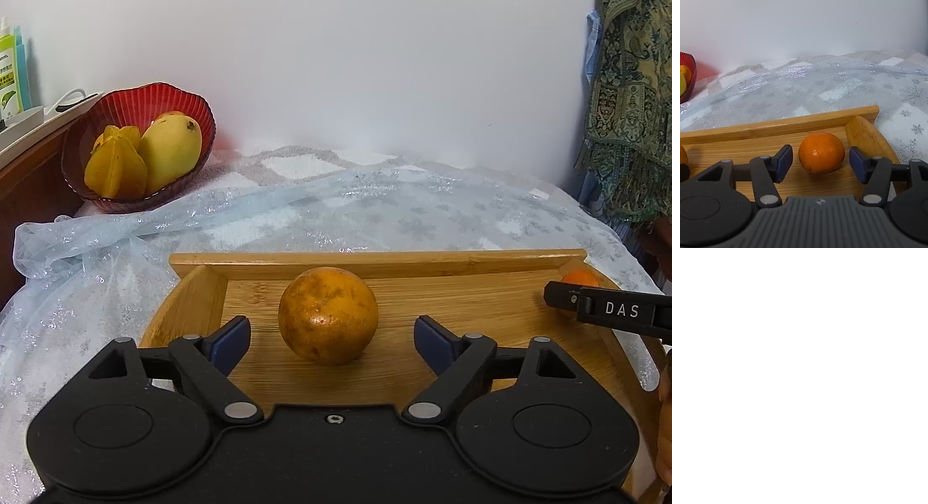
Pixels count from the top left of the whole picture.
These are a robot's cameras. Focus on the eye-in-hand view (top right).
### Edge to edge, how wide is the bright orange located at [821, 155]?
About 0.037 m, judging by the image.

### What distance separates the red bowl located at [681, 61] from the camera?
Looks like 0.409 m.

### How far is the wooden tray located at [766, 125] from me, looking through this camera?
0.211 m, roughly.

